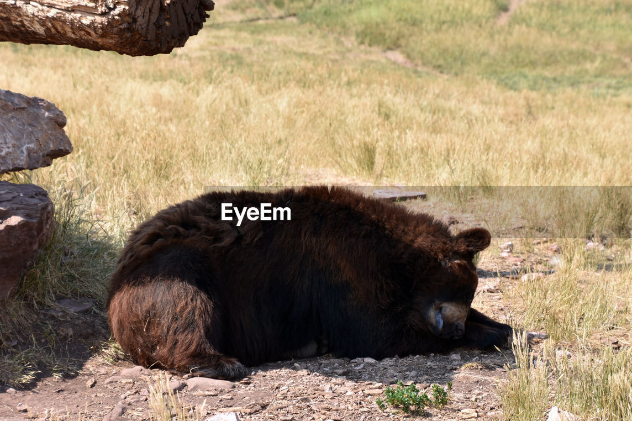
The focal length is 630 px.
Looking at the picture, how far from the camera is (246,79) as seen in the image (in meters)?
15.2

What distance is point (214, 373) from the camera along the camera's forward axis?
153 inches

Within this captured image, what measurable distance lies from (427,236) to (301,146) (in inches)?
210

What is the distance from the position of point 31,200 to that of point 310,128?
22.1 feet

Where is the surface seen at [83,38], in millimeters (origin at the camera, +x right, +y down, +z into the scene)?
(-1280, -946, 3450)

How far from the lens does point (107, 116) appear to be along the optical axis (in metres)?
9.99

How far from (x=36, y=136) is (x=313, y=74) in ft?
42.0

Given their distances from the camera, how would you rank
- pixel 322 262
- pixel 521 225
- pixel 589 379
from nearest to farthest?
pixel 589 379, pixel 322 262, pixel 521 225

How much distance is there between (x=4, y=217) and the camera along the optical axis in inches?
159

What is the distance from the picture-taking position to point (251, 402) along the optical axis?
139 inches

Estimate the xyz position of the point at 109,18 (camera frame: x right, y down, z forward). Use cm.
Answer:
(-107, -99, 324)

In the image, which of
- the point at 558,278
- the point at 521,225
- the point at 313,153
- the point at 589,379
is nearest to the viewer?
the point at 589,379

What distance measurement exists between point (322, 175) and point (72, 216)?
4295 millimetres

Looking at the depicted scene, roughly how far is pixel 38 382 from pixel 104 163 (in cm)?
422

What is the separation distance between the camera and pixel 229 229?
13.9ft

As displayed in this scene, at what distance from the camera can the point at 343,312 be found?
14.1ft

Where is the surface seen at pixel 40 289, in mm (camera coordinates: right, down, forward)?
(-1990, 569, 4528)

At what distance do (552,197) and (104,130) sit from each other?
624 cm

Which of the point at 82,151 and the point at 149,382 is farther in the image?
the point at 82,151

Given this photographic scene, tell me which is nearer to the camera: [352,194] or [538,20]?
[352,194]

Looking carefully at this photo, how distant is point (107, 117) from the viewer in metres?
9.86

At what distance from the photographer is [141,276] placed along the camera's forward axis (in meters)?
4.04

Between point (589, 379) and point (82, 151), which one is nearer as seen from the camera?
point (589, 379)
